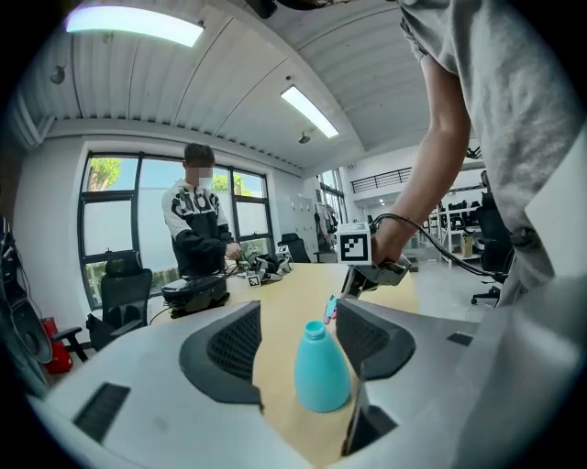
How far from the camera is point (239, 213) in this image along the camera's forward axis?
2.719m

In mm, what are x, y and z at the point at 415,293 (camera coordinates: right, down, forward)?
(395, 198, 352)

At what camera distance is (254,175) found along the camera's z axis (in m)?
3.064

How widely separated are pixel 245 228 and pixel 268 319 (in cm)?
261.7

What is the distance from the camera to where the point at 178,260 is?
2.529 ft

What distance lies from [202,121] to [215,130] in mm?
301

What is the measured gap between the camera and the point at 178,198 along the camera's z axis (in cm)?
71.9

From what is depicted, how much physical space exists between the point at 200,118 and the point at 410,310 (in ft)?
9.326

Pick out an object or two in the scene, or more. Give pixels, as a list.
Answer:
- bottle [322,370]

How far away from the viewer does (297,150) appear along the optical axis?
2.884 m

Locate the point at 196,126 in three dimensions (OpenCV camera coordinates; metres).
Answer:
(-1.564, -1.705, 1.577)

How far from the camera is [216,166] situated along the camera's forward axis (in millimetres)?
2349

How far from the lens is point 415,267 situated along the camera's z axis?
203.9 centimetres

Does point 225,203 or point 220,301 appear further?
point 225,203

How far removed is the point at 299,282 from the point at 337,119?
265.7 centimetres

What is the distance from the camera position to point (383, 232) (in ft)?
0.822

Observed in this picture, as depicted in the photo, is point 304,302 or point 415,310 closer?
point 415,310

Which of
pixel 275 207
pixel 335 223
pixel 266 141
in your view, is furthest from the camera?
pixel 335 223
